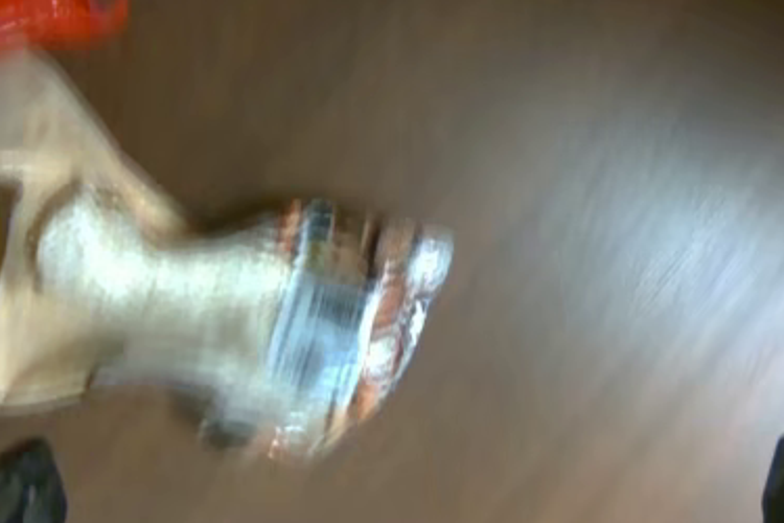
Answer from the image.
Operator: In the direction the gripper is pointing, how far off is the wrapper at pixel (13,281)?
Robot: 13 centimeters
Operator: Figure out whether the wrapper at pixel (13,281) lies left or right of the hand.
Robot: left
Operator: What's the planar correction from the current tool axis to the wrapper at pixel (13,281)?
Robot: left 14 centimeters, down 4 centimeters
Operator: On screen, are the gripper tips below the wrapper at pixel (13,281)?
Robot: yes
